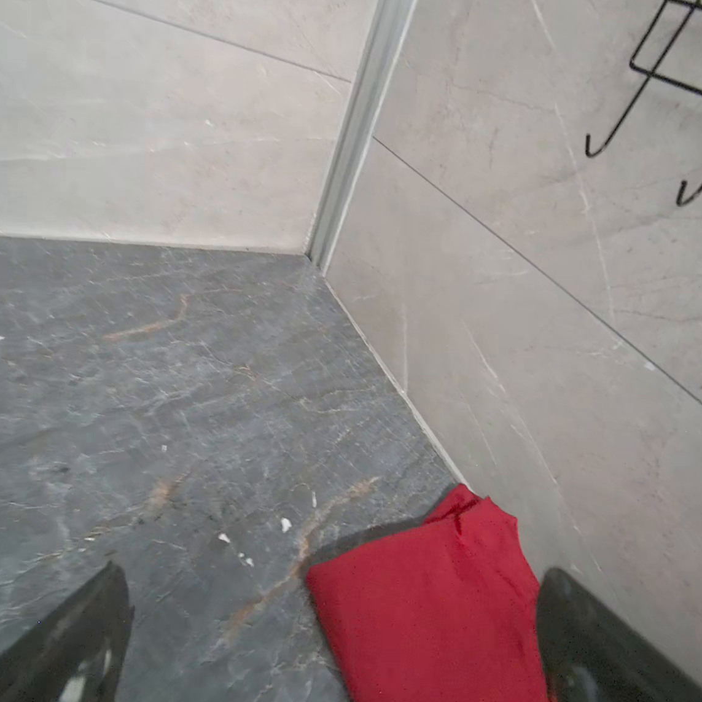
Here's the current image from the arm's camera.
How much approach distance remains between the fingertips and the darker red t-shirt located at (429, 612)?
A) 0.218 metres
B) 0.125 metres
B)
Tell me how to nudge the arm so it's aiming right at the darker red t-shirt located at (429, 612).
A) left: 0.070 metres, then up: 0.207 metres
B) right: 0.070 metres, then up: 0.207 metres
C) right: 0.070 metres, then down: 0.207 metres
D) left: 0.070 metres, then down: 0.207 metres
C)
